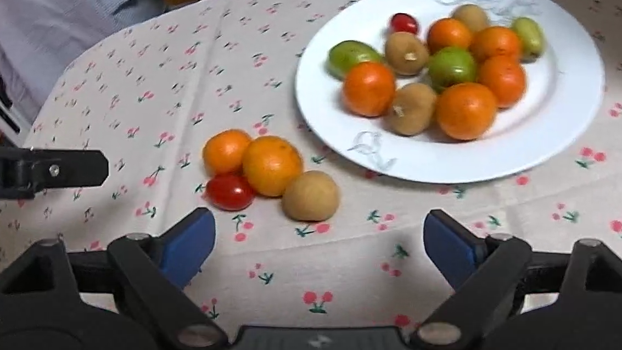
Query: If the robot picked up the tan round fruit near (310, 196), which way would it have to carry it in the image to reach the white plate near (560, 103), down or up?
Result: up
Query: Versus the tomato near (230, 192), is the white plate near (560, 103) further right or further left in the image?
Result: right
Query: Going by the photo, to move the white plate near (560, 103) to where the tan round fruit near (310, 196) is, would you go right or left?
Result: left
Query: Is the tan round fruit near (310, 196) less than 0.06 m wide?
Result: yes
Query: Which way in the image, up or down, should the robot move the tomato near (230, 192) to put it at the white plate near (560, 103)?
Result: up
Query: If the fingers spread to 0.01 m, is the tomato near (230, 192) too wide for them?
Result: yes
